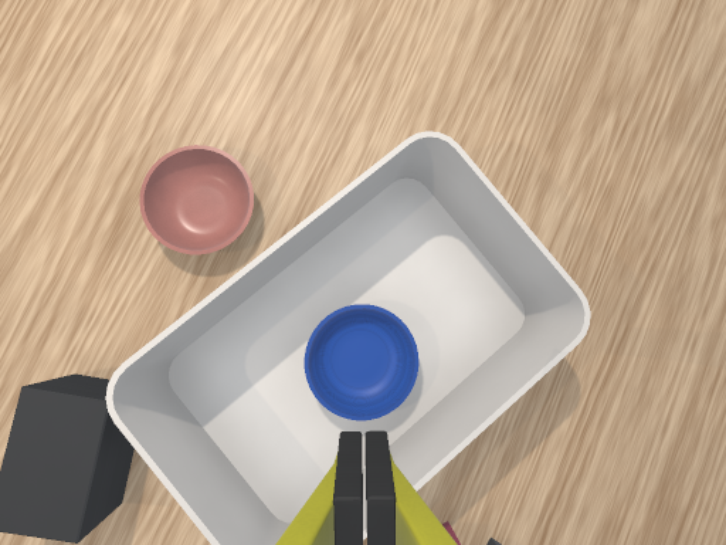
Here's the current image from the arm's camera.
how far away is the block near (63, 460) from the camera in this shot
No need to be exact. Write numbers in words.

ten inches

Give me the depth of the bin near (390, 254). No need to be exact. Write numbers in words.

fourteen inches

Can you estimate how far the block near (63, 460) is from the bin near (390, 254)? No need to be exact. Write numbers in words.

ten inches

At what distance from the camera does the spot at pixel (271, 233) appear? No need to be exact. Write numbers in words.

fourteen inches

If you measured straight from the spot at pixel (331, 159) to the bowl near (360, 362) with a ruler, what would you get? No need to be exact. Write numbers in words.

six inches

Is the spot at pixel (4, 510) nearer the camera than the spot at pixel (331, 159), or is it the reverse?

the spot at pixel (4, 510)

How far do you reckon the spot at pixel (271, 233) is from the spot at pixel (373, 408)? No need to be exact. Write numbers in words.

six inches

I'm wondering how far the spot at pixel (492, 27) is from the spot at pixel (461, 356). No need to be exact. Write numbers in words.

eleven inches

